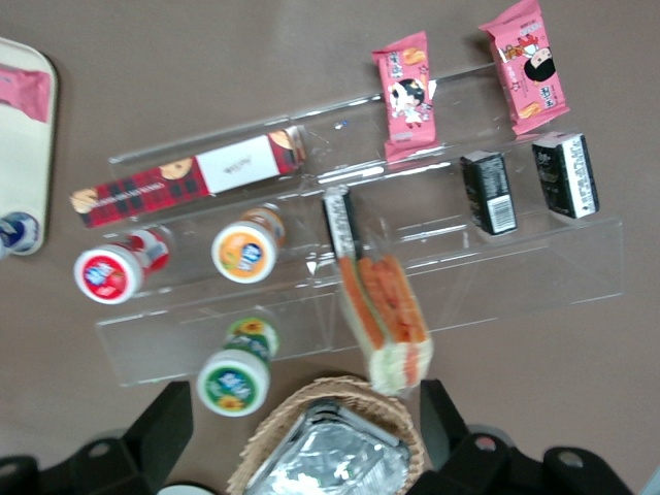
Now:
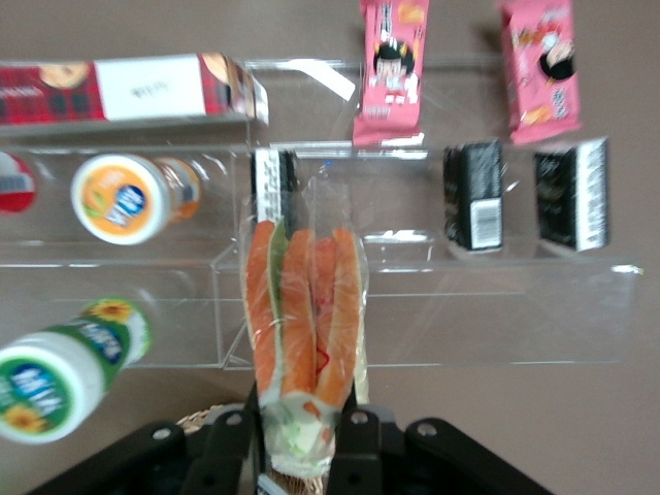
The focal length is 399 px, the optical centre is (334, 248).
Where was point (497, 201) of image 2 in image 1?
[507, 196]
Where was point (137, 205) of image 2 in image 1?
[256, 255]
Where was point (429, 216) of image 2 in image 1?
[457, 204]
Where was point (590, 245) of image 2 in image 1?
[585, 213]
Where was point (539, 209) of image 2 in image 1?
[543, 187]
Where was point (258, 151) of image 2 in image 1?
[326, 197]
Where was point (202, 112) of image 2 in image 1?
[276, 174]
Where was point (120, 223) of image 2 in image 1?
[247, 269]
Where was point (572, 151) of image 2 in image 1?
[559, 146]
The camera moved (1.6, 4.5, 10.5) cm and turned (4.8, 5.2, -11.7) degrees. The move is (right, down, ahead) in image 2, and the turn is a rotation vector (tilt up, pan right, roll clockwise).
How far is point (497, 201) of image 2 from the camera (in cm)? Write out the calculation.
Same point in image 1: (507, 196)
Lens distortion: small
With the camera's turn undone = (507, 196) rotated by (-4.8, -5.2, 11.7) degrees = (468, 262)
Disparity in y = 262 − 201 = 61 px
Pixels from centre = 262 − 248 = 14 px
Depth = (focal length × move down − pixels from centre × move ahead) ÷ disparity = (399 × 4.5 − 14 × 10.5) ÷ 61 = (1795.5 − 147) ÷ 61 = 1648.5 ÷ 61 = 27.0 cm
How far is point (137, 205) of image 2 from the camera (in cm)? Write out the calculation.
Same point in image 1: (256, 255)
Lens distortion: small
With the camera's turn undone = (256, 255) rotated by (-4.8, -5.2, 11.7) degrees = (214, 269)
Disparity in x = 214 − 137 = 77 px
Pixels from centre = 214 − 334 = -120 px
Depth = (focal length × move right − pixels from centre × move ahead) ÷ disparity = (399 × 1.6 − (-120) × 10.5) ÷ 77 = (638.4 − (-1260)) ÷ 77 = 1898.4 ÷ 77 = 24.7 cm
